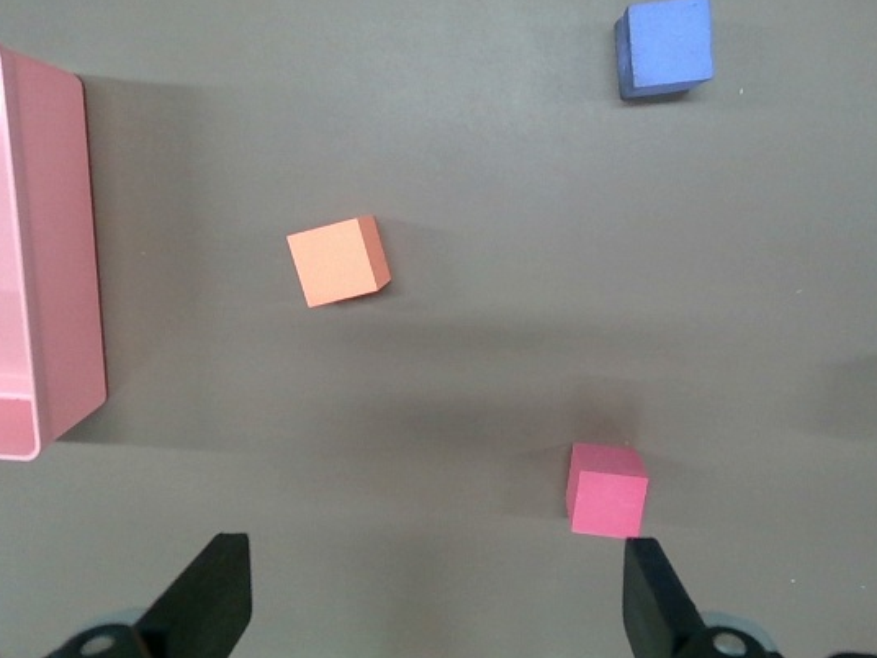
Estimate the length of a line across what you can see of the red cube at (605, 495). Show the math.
Real size ≈ 8.1 cm
Edge pixels: (601, 536), (611, 445)
Size in the image = √((611 - 601)² + (536 - 445)²) = 92 px
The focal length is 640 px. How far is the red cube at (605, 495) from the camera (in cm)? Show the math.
Depth = focal length · real size / size in the image = 640 · 8.1 / 92 = 56.3 cm
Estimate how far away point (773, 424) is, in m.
0.58
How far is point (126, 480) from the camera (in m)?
0.62
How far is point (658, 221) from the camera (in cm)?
54.7
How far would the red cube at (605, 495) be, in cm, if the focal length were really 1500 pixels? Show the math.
Depth = focal length · real size / size in the image = 1500 · 8.1 / 92 = 132.1 cm
